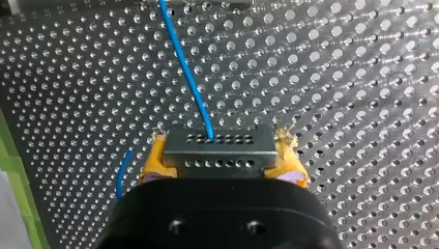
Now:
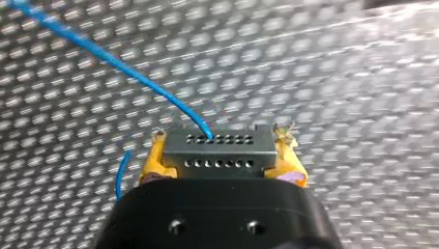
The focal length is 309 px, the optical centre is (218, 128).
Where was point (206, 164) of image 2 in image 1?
moved
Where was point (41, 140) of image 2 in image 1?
hidden
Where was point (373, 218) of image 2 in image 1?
out of view
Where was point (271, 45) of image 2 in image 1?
out of view
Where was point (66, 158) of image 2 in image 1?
hidden
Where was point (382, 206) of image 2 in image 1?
out of view
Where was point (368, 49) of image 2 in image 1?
out of view
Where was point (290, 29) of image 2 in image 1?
out of view
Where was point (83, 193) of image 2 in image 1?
hidden
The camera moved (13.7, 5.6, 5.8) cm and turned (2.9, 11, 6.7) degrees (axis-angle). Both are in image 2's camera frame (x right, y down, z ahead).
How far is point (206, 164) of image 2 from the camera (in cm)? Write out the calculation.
In image 1: it moved, so can't triangulate
Depth ≈ 12.2 cm
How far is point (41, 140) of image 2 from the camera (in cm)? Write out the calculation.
In image 1: hidden, so can't triangulate
Depth ≈ 30.0 cm
